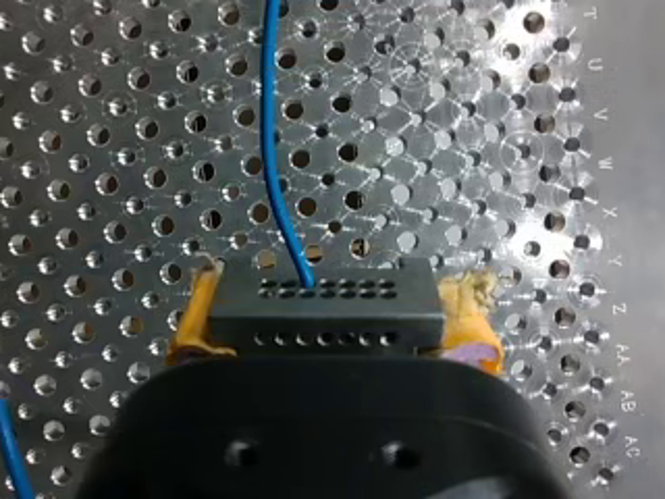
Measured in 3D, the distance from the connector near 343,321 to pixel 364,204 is 15 cm.
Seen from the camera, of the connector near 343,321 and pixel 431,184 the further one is pixel 431,184.
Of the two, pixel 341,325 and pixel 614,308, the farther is pixel 614,308.
